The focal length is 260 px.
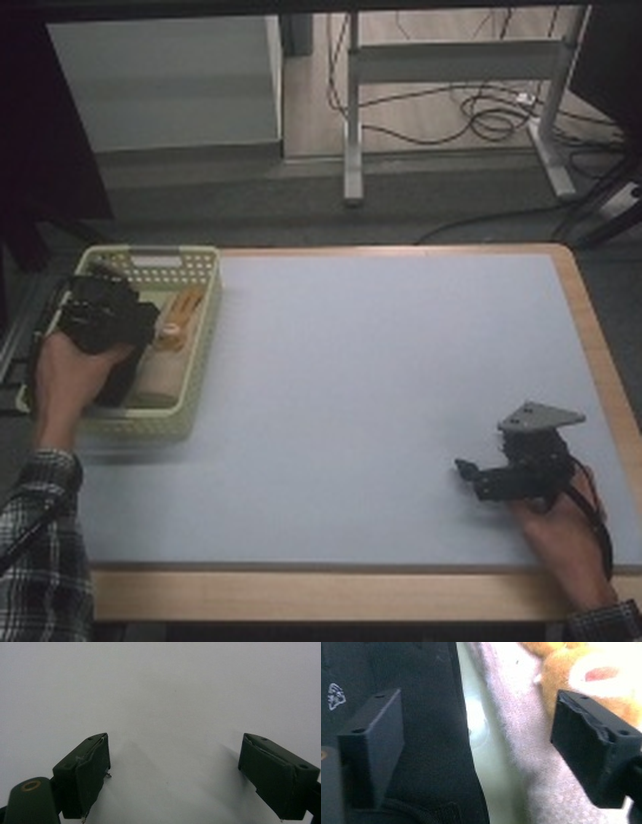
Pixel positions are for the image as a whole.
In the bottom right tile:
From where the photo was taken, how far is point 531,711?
123 millimetres

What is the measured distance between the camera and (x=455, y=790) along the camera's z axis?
12.1 cm

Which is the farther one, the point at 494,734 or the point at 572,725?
the point at 494,734

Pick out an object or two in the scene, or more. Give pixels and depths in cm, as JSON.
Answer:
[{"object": "black glove", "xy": [390, 661], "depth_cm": 13.1}, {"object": "pinkish cloth", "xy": [542, 768], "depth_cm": 12.2}, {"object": "orange plush toy", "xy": [567, 648], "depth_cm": 11.8}]

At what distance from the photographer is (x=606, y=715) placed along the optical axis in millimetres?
81

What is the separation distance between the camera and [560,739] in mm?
98

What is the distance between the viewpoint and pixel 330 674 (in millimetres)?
131

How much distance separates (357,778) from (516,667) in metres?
0.09

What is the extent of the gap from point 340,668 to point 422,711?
0.05 meters

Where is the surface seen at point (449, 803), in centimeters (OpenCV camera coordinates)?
(-1.5, 3.2, 11.9)

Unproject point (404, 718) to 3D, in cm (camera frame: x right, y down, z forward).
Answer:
(-3.9, -0.7, 12.5)

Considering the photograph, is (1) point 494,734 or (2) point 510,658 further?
(1) point 494,734

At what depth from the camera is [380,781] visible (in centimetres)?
7.8

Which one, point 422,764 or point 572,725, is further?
point 422,764

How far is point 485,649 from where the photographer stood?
136 millimetres

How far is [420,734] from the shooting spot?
0.407 feet

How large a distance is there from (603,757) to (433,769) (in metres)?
0.07

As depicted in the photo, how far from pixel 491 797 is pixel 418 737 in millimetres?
58
